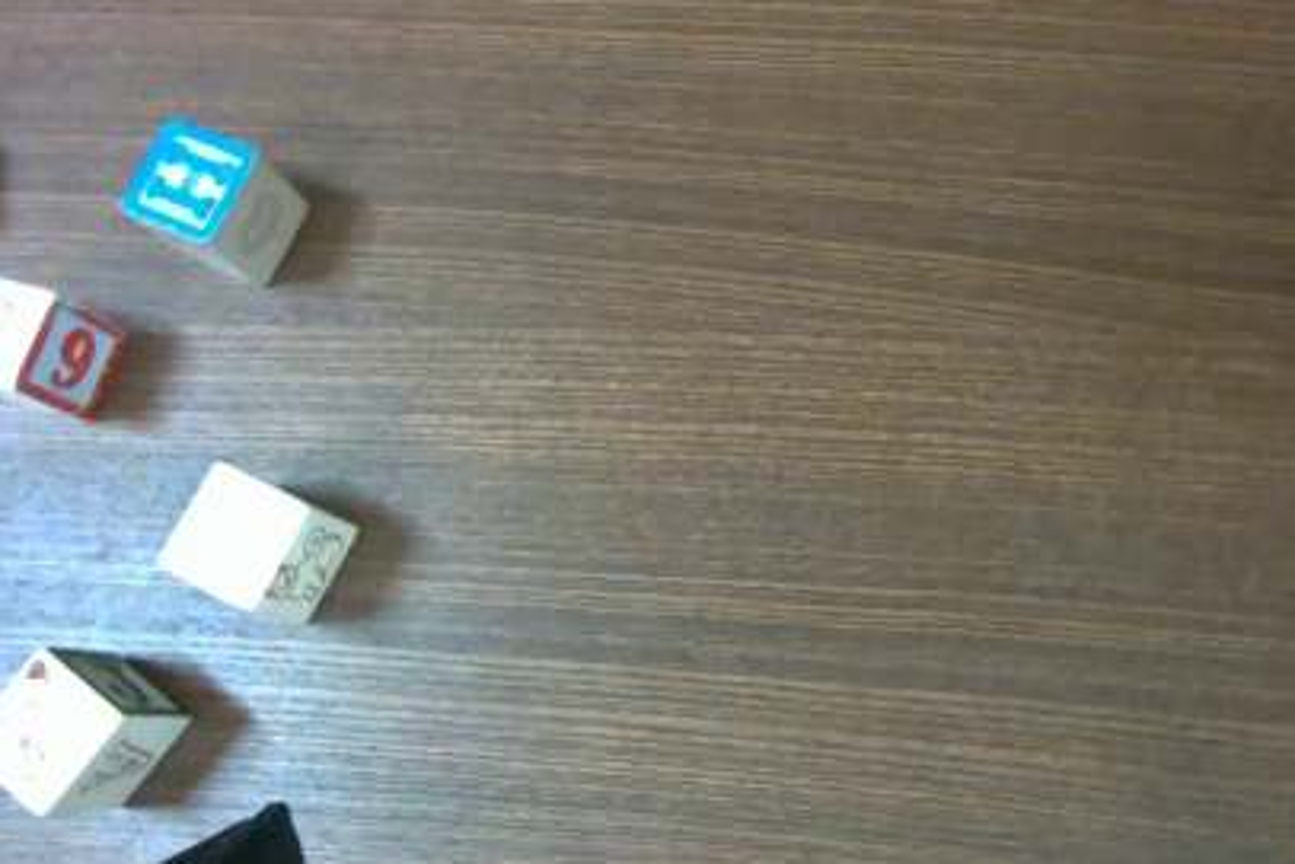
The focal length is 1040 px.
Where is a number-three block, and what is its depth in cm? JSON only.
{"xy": [212, 196], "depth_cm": 28.4}
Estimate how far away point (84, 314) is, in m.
0.288
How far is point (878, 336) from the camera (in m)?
0.301
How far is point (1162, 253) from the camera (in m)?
0.304
